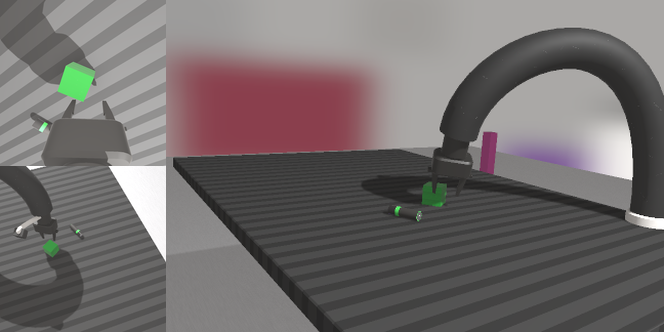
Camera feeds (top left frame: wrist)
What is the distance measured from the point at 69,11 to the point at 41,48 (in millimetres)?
74

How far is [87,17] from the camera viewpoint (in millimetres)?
165

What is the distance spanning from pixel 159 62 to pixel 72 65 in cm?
13.8

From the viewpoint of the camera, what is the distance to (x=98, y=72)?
0.188 meters

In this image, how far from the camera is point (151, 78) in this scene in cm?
17.6

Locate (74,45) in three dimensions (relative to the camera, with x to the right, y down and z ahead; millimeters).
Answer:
(-14, -61, 181)

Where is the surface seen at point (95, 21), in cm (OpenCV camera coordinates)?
(1.9, -9.3, 16.4)

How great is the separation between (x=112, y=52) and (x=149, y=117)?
0.467ft

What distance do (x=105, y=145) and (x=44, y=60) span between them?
164 millimetres

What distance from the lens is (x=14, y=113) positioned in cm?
24.6

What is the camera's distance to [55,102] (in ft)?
0.726

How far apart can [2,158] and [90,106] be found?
0.920 ft

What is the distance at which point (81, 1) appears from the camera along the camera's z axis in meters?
0.159

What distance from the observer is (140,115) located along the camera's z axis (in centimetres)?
20.1

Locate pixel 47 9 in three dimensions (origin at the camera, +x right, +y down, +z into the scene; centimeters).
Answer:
(-5.2, -11.1, 17.0)

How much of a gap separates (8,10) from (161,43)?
0.242 meters

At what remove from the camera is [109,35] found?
0.167 meters

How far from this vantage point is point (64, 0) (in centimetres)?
16.2
